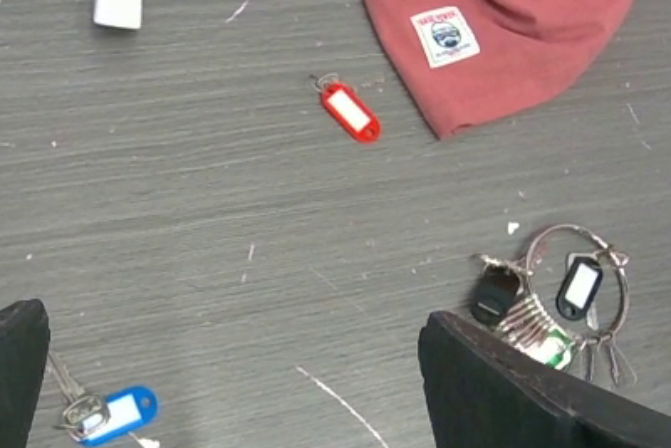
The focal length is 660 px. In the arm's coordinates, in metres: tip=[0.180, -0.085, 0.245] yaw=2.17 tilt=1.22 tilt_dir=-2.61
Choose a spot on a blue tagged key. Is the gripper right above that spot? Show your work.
Blue tagged key: pixel (131, 408)
Spot straight below the gripper: (160, 409)
Error right in the image ≈ -0.016 m
Error up in the image ≈ 0.000 m
Image right, in the arm's axes = (cos(yaw), sin(yaw)) = (cos(2.17), sin(2.17)) = (-0.564, 0.826)
Image up, in the arm's axes = (-sin(yaw), cos(yaw)) = (-0.826, -0.564)
Move = error right × image right + error up × image up = -0.016 × (-0.564, 0.826) + 0.000 × (-0.826, -0.564) = (0.009, -0.013) m
Goal = tip + move = (0.180, -0.085) + (0.009, -0.013) = (0.189, -0.098) m
Distance to move = √(0.009² + (-0.013)²) = 0.016 m
Lined up (within 0.02 m)? 0.016 < 0.02, so yes
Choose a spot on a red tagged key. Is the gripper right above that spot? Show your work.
Red tagged key: pixel (339, 99)
Spot straight below the gripper: (160, 409)
Error right in the image ≈ 0.111 m
Error up in the image ≈ 0.205 m
Image right, in the arm's axes = (cos(yaw), sin(yaw)) = (cos(2.17), sin(2.17)) = (-0.564, 0.826)
Image up, in the arm's axes = (-sin(yaw), cos(yaw)) = (-0.826, -0.564)
Move = error right × image right + error up × image up = 0.111 × (-0.564, 0.826) + 0.205 × (-0.826, -0.564) = (-0.232, -0.024) m
Goal = tip + move = (0.180, -0.085) + (-0.232, -0.024) = (-0.052, -0.109) m
Distance to move = √((-0.232)² + (-0.024)²) = 0.233 m
Lined up (within 0.02 m)? 0.233 ≥ 0.02, so no
